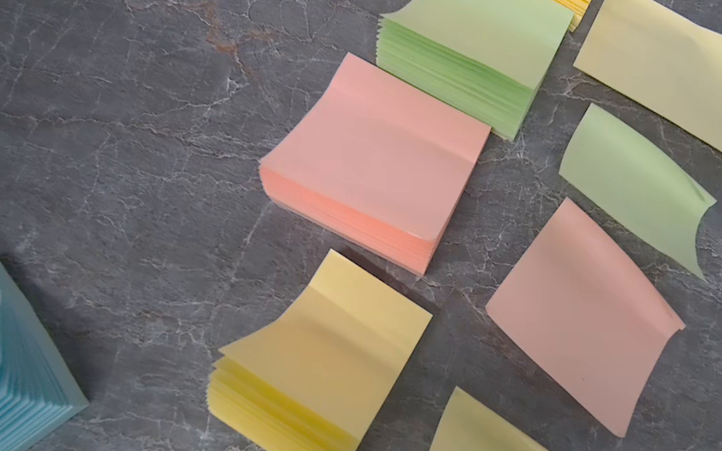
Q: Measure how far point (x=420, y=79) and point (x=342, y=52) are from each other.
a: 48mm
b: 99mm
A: a: 48mm
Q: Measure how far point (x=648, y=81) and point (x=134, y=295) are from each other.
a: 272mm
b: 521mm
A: a: 272mm
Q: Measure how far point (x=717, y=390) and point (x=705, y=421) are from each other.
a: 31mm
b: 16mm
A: b: 16mm
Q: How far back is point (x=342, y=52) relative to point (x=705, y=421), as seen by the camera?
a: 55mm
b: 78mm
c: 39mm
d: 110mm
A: b: 78mm
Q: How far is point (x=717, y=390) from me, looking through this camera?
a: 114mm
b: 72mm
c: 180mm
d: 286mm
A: c: 180mm
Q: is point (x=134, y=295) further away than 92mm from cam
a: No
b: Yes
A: b: Yes
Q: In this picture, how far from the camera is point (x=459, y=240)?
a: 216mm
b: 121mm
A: a: 216mm
